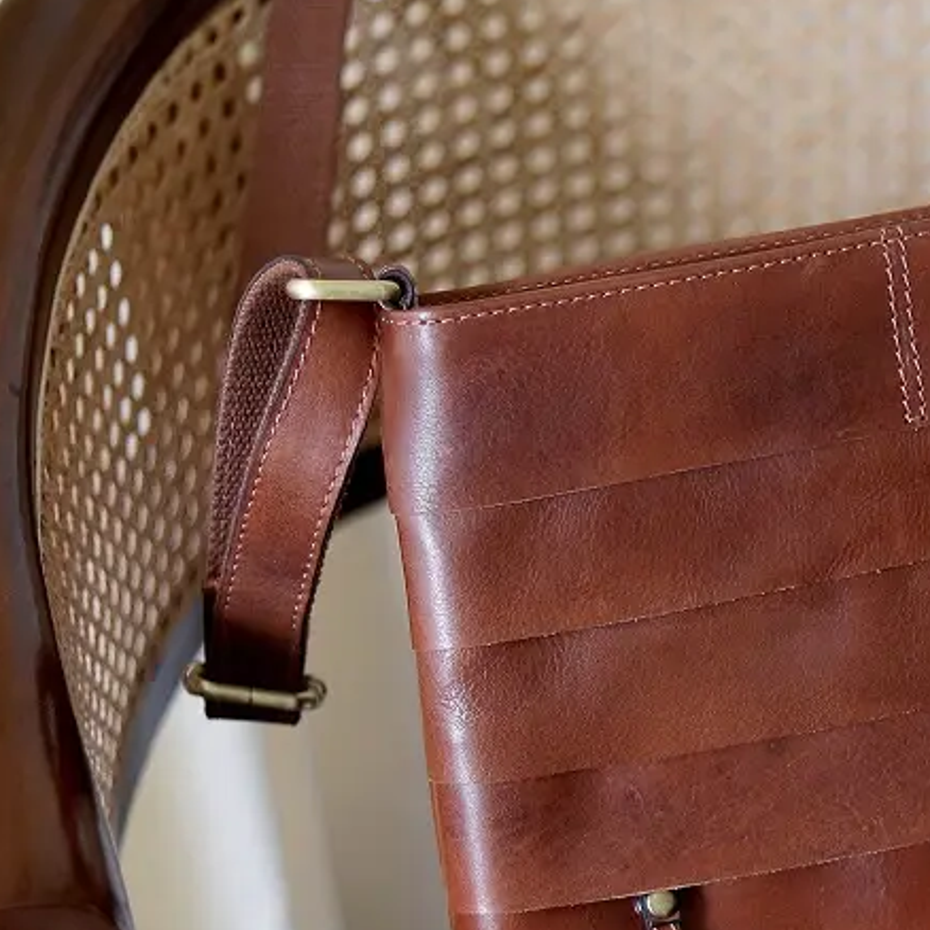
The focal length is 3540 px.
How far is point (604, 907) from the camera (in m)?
0.875
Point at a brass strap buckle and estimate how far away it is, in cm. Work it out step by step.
Position in the image: (255, 695)
Edges: (183, 684), (325, 699)
Apparent size = √((325 − 183)² + (699 − 684)²) = 143 px
True size ≈ 3.7 cm
Distance = focal length × true size ÷ apparent size = 3540 × 3.7 ÷ 143 = 91.6 cm
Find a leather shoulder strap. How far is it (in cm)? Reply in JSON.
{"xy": [283, 238], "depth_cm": 94.6}
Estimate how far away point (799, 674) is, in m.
0.871
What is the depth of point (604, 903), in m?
0.875
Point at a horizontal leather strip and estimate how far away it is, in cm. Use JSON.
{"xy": [888, 497], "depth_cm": 87.0}
